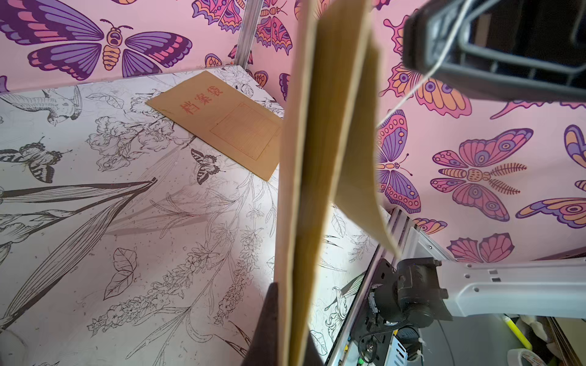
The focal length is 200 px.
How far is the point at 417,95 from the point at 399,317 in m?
0.454

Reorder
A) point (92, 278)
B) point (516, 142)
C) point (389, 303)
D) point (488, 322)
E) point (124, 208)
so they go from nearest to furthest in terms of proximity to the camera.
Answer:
point (92, 278), point (124, 208), point (389, 303), point (516, 142), point (488, 322)

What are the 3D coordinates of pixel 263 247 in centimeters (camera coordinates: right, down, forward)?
(-4.0, 12.6, 40.8)

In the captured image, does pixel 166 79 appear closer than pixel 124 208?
No

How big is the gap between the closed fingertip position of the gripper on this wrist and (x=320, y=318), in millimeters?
348

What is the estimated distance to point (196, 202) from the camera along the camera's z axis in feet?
1.329

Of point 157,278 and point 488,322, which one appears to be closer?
point 157,278

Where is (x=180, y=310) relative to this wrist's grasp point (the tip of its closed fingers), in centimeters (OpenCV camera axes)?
(-15.3, 13.2, 21.1)

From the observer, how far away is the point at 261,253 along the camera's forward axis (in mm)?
400

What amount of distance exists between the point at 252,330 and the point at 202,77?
626mm

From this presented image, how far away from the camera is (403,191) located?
61.1 centimetres

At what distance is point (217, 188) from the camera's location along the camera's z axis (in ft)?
1.446

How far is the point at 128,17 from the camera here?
0.455 meters

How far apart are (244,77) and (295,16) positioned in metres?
0.240

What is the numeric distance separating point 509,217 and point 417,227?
0.641ft

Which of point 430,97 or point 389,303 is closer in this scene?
point 389,303

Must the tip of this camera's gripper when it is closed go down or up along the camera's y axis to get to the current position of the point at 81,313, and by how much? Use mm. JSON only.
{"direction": "down", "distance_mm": 111}

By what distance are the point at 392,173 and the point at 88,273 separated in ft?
2.265

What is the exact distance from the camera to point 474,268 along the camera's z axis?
12.32 inches

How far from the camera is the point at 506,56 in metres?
0.079

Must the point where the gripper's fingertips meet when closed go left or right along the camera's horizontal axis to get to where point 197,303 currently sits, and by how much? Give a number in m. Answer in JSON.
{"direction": "left", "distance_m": 0.133}

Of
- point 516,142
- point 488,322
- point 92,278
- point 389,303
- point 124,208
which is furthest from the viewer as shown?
point 488,322

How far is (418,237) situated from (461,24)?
0.667m

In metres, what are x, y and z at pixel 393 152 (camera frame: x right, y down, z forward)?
(0.312, -0.071, 0.583)

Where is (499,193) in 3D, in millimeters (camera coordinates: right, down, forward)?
(506, 30, 480)

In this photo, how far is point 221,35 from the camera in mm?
659

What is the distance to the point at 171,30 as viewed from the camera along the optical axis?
53.9 centimetres
